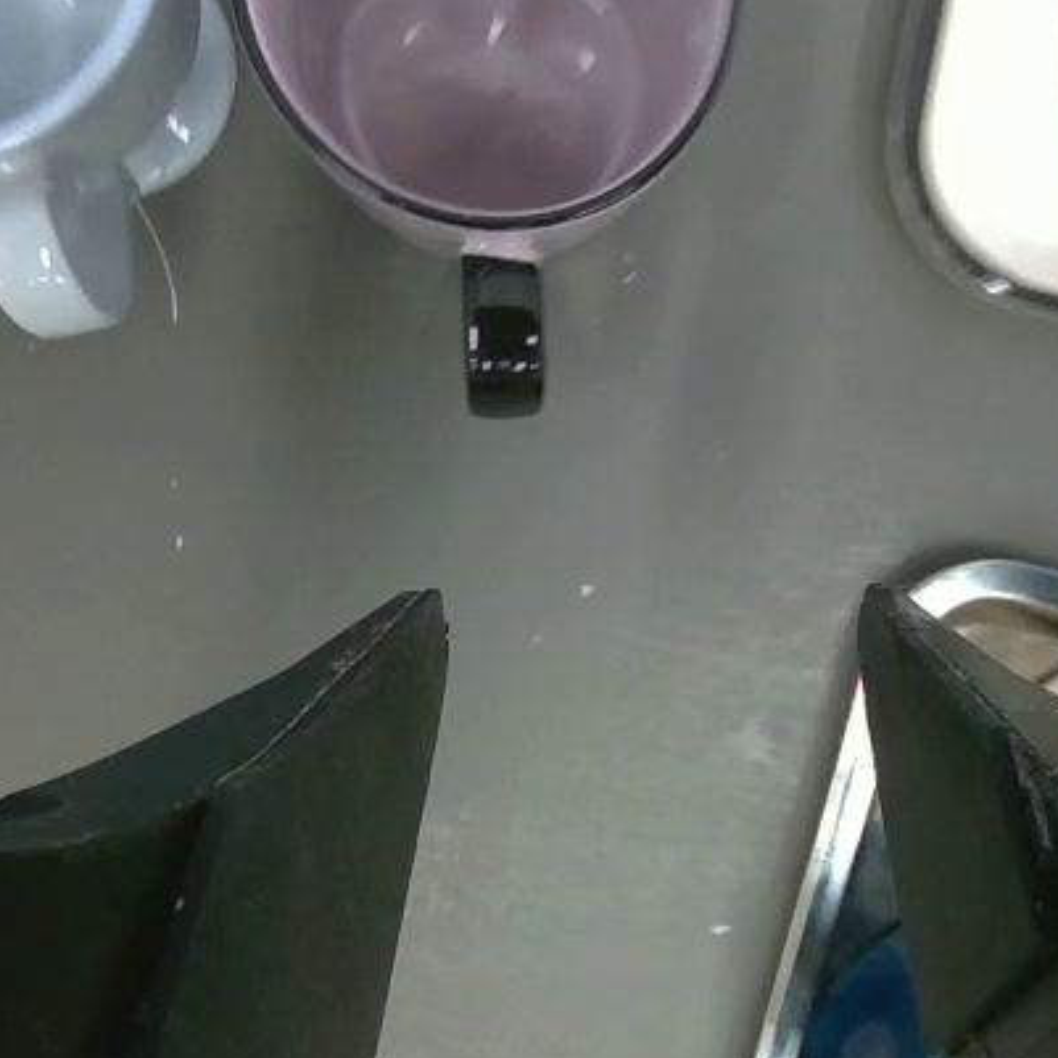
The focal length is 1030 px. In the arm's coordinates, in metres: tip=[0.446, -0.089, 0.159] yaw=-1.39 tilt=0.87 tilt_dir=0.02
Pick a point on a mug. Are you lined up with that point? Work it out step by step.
Mug: pixel (489, 35)
Where the gripper would land if lowered straight down: (562, 549)
Gap right in the picture ≈ -0.019 m
Gap up in the picture ≈ 0.131 m
Picture right, in the arm's axes = (cos(yaw), sin(yaw)) = (cos(-1.39), sin(-1.39)) = (0.180, -0.984)
Picture up, in the arm's axes = (-sin(yaw), cos(yaw)) = (0.984, 0.180)
Move = gap right * picture right + gap up * picture up = -0.019 * (0.180, -0.984) + 0.131 * (0.984, 0.180) = (0.125, 0.042) m
Target = tip + move = (0.446, -0.089) + (0.125, 0.042) = (0.571, -0.047) m
Distance to move = sqrt(0.125^2 + 0.042^2) = 0.132 m
Lined up (within 0.02 m)? 0.132 >= 0.02, so no
